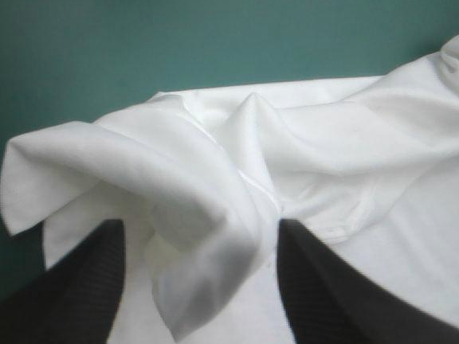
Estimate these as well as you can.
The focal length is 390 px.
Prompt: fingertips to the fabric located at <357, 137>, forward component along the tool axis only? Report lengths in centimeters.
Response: 13.1

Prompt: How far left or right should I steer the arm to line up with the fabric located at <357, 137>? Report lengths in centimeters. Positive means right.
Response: 9.7

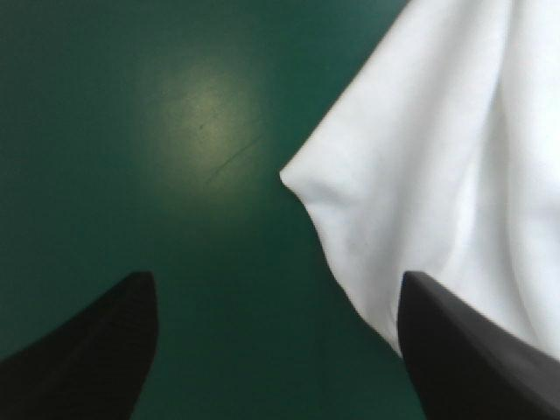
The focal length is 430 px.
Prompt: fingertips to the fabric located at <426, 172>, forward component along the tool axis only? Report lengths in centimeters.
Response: 4.8

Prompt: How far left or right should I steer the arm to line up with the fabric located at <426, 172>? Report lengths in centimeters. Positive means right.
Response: 5.3

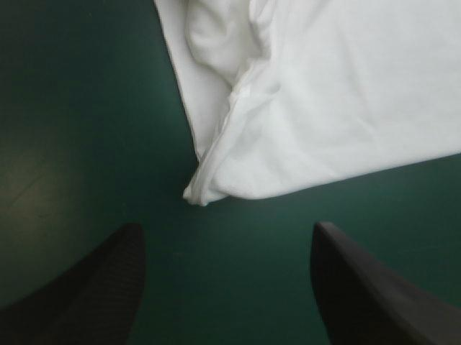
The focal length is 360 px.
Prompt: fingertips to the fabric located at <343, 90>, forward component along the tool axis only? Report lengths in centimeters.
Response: 15.9

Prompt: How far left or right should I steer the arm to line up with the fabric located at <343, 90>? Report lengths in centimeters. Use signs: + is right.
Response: 8.4

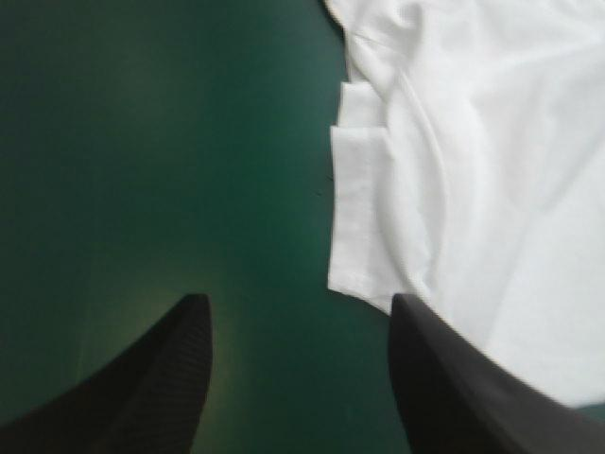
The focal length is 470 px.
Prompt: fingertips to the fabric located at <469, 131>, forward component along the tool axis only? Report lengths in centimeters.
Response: 18.1

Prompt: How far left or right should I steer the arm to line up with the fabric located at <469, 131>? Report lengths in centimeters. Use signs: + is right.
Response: 10.4

